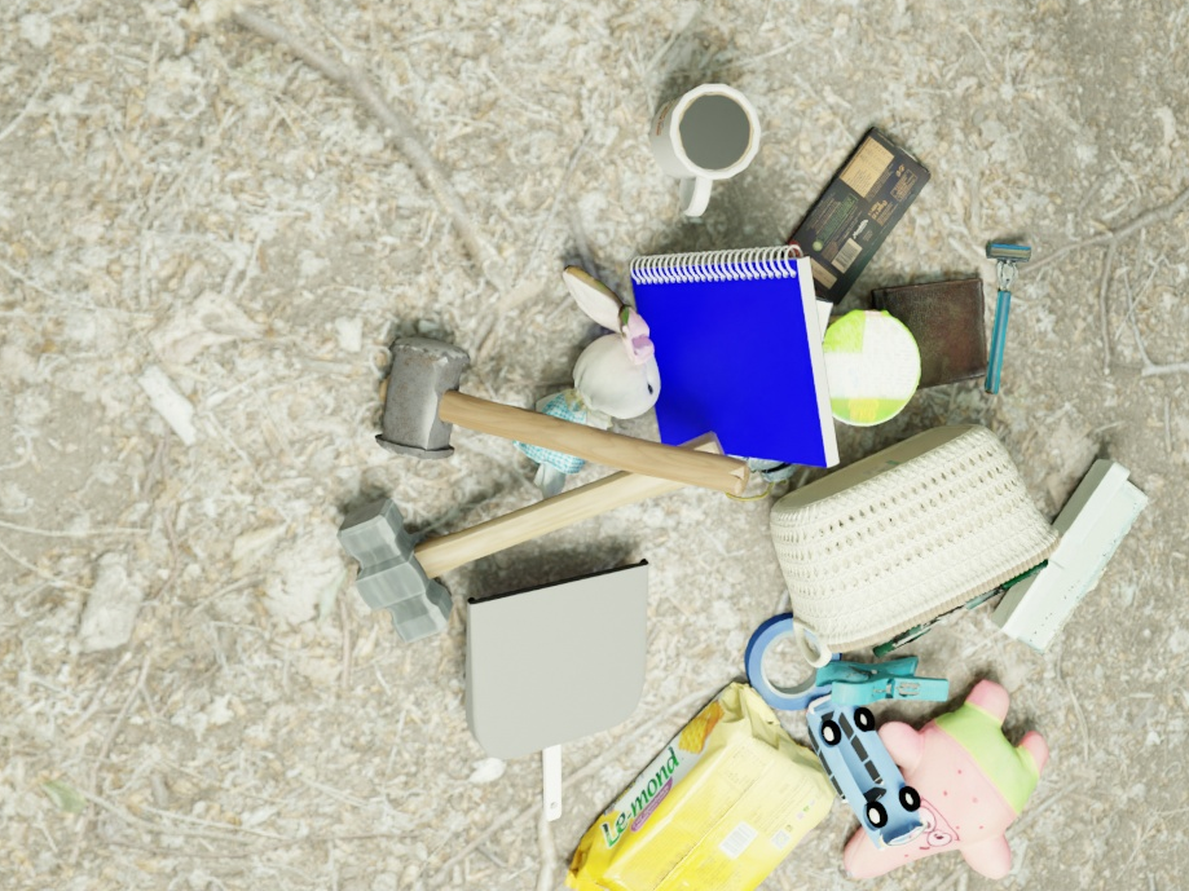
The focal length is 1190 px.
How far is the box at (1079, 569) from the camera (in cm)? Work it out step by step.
Endpoints: (1128, 469), (1015, 639)
Actual size ≈ 20.1 cm
Size in the image = √((1128 − 1015)² + (639 − 469)²) = 204 px
Distance from the camera = focal length × actual size ÷ size in the image = 1190 × 20.1 ÷ 204 = 117.2 cm
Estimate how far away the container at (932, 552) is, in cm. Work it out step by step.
Endpoints: (788, 590), (1022, 478)
Actual size ≈ 23.2 cm
Size in the image = √((1022 − 788)² + (590 − 478)²) = 259 px
Distance from the camera = focal length × actual size ÷ size in the image = 1190 × 23.2 ÷ 259 = 106.6 cm
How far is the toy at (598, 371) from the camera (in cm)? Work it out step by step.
Endpoints: (602, 284), (545, 497)
Actual size ≈ 18.8 cm
Size in the image = √((602 − 545)² + (497 − 284)²) = 220 px
Distance from the camera = focal length × actual size ÷ size in the image = 1190 × 18.8 ÷ 220 = 101.7 cm
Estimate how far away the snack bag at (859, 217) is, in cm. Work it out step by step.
Endpoints: (917, 159), (817, 297)
Actual size ≈ 15.4 cm
Size in the image = √((917 − 817)² + (297 − 159)²) = 170 px
Distance from the camera = focal length × actual size ÷ size in the image = 1190 × 15.4 ÷ 170 = 107.8 cm
